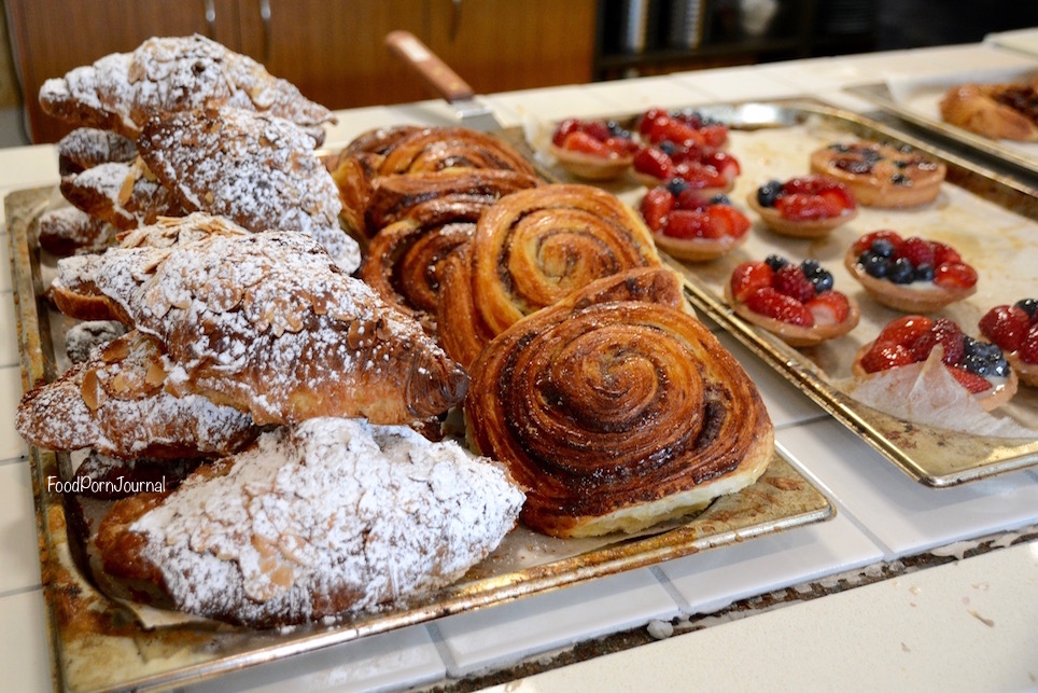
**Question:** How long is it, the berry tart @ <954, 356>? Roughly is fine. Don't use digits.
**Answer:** three inches

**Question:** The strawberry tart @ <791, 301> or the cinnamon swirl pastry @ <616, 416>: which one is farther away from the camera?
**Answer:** the strawberry tart

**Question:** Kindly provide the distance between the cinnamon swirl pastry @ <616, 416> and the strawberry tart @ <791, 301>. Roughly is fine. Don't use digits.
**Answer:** eight inches

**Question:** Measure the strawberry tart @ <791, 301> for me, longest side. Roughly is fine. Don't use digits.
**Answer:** three inches

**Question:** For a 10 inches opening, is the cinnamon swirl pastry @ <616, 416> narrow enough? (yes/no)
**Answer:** yes

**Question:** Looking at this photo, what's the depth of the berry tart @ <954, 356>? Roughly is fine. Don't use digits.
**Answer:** twenty-nine inches

